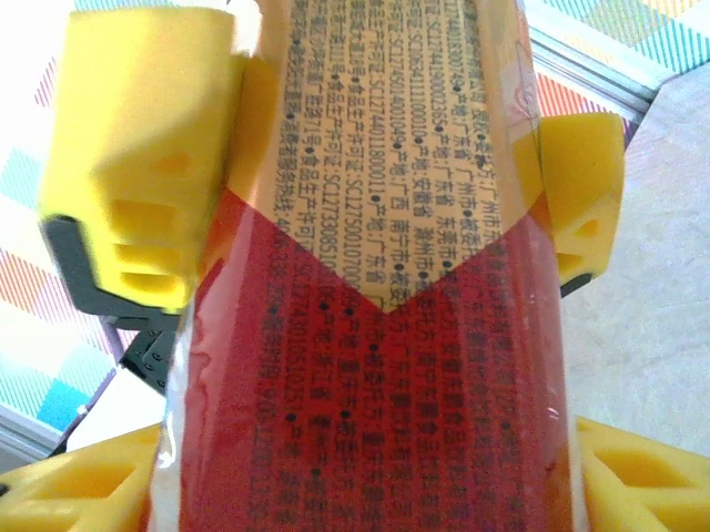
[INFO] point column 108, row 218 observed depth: 6.6 centimetres
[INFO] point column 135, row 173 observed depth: 6.0 centimetres
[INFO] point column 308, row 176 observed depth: 6.0 centimetres
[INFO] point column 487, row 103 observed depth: 6.6 centimetres
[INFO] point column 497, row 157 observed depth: 6.3 centimetres
